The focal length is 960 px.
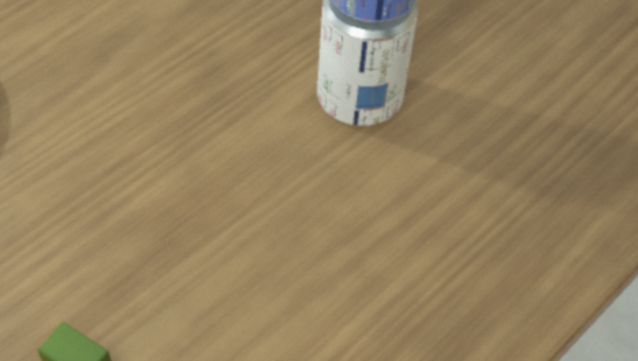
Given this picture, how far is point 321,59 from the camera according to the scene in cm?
78.5

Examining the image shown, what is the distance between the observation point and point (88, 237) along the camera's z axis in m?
0.735

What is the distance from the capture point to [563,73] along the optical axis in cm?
86.3

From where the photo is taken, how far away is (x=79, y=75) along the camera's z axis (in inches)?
32.97

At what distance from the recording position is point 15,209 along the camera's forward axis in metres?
0.747

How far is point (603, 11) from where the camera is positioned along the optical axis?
0.914 meters

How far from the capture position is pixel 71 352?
631 millimetres

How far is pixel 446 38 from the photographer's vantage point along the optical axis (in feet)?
2.900

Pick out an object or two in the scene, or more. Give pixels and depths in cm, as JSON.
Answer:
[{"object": "can", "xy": [364, 64], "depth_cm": 75.3}]
